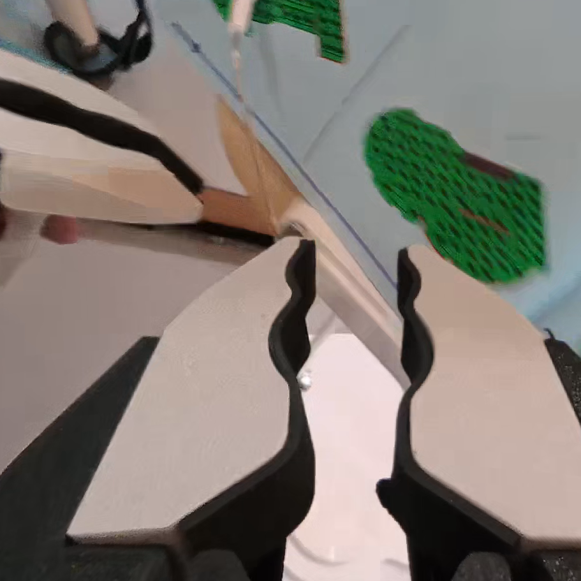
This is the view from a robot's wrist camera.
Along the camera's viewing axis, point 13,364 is 28.3 cm out.
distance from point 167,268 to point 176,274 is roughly 0.7 cm
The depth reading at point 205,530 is 6.5 cm.
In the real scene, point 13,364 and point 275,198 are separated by 17.6 cm, point to point.
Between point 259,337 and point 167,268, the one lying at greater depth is point 167,268.
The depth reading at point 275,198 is 19.5 cm.
